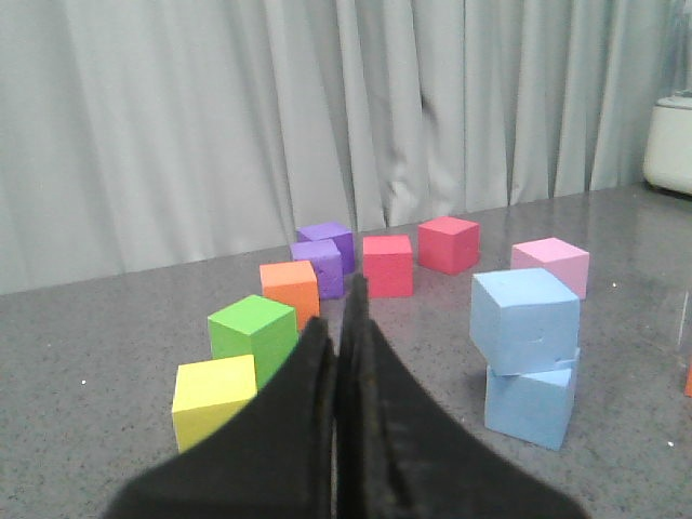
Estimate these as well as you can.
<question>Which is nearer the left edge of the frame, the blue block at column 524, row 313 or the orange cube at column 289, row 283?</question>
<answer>The orange cube.</answer>
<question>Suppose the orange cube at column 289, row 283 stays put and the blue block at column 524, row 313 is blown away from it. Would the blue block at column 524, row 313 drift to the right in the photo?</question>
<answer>Yes.</answer>
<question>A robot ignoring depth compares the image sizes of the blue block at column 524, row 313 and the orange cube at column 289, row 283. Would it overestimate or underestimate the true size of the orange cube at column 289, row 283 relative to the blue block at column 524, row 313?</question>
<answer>Underestimate.</answer>
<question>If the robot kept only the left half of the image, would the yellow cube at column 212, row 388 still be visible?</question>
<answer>Yes.</answer>
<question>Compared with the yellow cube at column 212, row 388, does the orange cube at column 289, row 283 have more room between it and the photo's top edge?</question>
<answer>No.</answer>
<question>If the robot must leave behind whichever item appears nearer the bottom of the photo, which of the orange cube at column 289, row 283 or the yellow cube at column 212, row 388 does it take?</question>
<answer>The orange cube.</answer>
